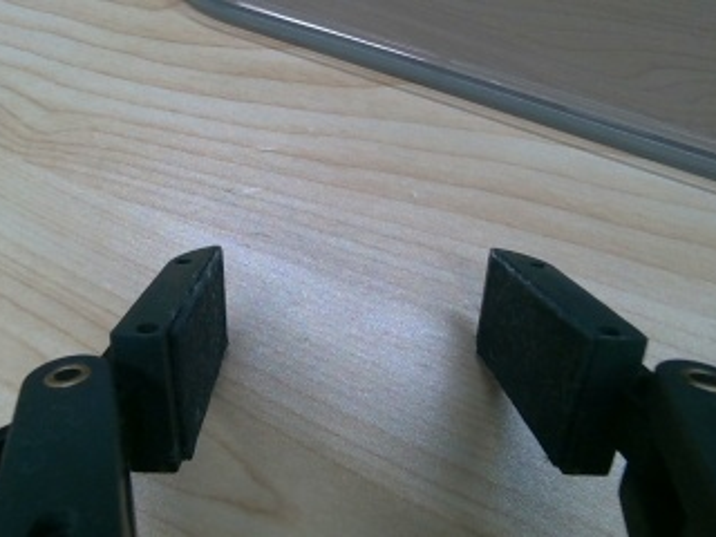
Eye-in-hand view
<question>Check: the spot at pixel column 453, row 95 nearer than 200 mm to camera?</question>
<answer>Yes.</answer>
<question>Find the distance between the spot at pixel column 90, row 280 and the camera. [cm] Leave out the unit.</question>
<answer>10.8</answer>
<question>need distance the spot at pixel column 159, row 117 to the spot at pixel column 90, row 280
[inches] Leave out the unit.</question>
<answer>2.1</answer>
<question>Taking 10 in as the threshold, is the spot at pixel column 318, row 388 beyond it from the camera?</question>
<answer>No.</answer>
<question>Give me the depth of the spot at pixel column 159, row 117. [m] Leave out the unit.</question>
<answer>0.135</answer>
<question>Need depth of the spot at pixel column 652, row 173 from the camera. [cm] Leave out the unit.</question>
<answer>13.7</answer>
